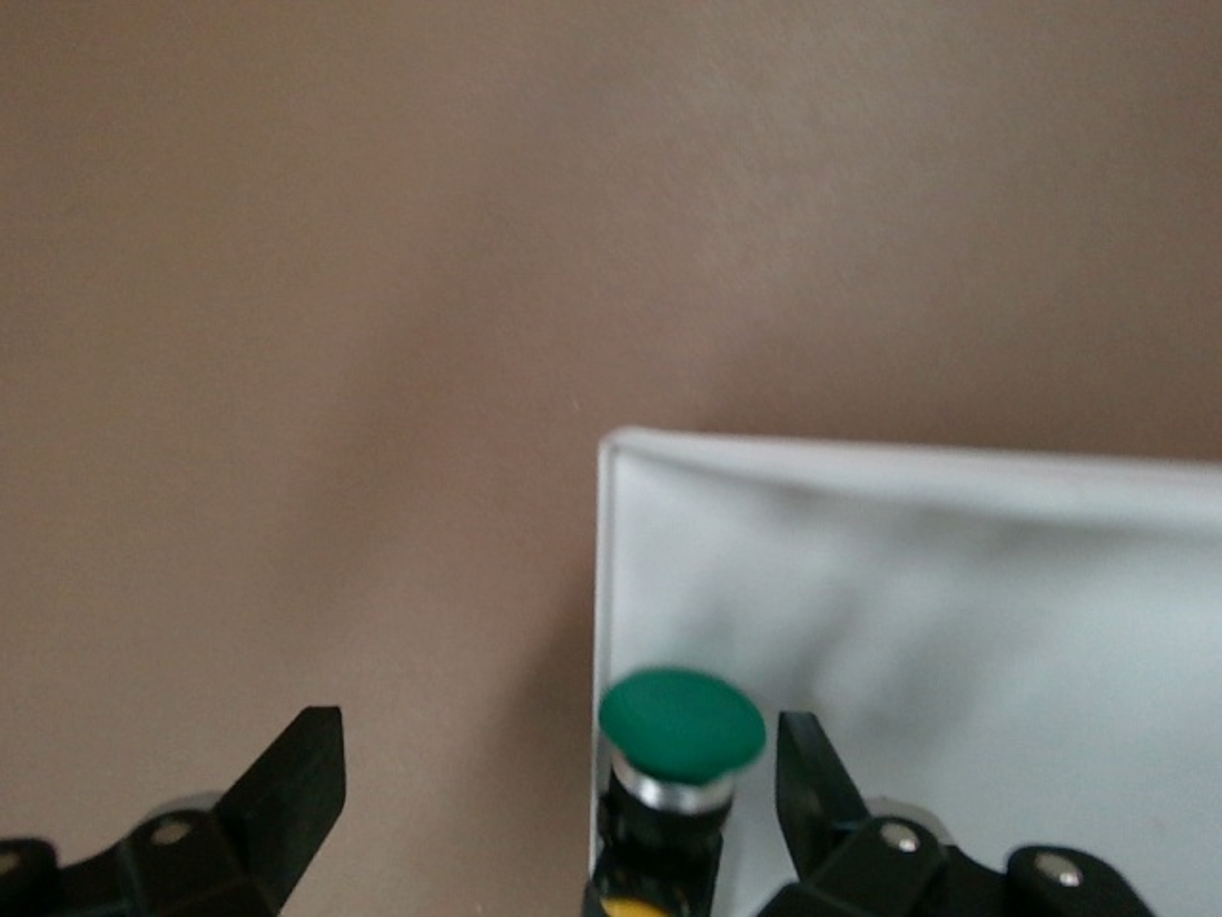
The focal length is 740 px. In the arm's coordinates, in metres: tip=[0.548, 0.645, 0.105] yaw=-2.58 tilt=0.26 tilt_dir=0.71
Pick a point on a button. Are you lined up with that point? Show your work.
Button: pixel (682, 734)
Going straight down, the gripper lands at: (630, 629)
Gap right in the picture ≈ 0.025 m
Gap up in the picture ≈ 0.001 m
Picture right, in the arm's axes = (cos(yaw), sin(yaw)) = (cos(-2.58), sin(-2.58)) = (-0.846, -0.533)
Picture up, in the arm's axes = (-sin(yaw), cos(yaw)) = (0.533, -0.846)
Move = gap right × picture right + gap up × picture up = 0.025 × (-0.846, -0.533) + 0.001 × (0.533, -0.846) = (-0.021, -0.014) m
Target = tip + move = (0.548, 0.645) + (-0.021, -0.014) = (0.527, 0.631) m
Distance to move = √((-0.021)² + (-0.014)²) = 0.025 m
Lined up (within 0.02 m)? 0.025 ≥ 0.02, so no
